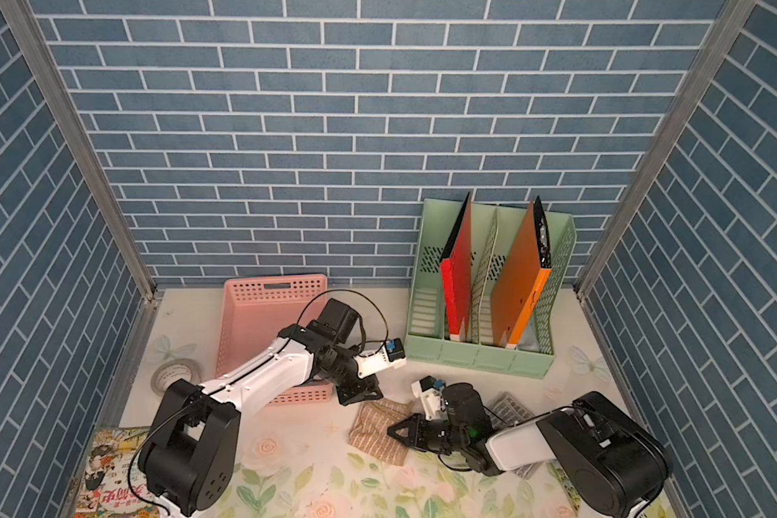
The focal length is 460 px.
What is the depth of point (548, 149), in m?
0.969
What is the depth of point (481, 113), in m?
0.907
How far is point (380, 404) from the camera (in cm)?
98.9
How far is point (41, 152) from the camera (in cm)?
84.1
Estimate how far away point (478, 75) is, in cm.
85.0
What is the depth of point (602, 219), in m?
1.117
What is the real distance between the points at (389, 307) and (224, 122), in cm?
56.3
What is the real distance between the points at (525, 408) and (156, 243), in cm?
96.7
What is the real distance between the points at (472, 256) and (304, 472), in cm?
65.0
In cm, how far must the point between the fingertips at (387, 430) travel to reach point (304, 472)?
19.0
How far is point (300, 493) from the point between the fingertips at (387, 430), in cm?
21.6
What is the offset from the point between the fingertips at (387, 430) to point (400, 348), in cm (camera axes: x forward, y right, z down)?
-15.7, 0.8, -17.9
